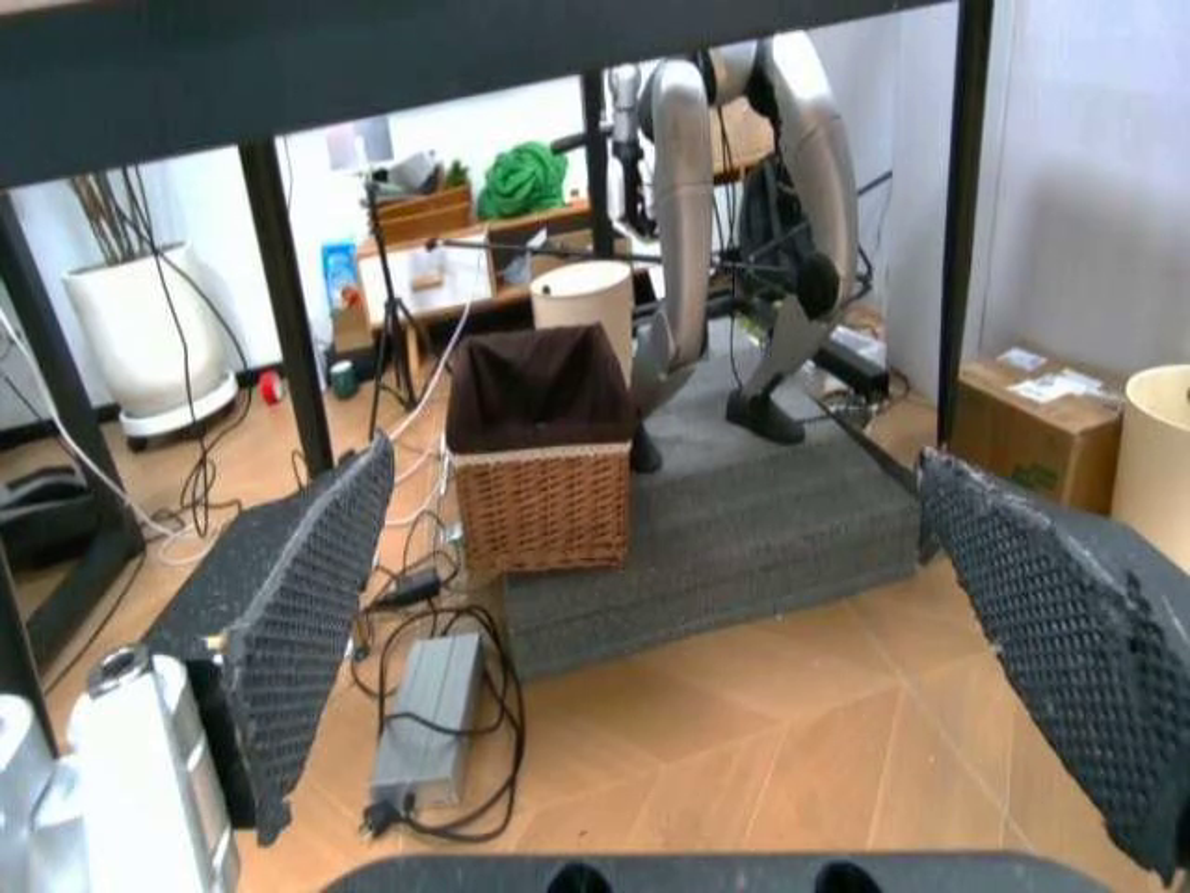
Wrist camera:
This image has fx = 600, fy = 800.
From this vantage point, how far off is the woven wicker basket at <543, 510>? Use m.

About 1.042 m

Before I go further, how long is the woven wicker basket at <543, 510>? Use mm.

About 291 mm

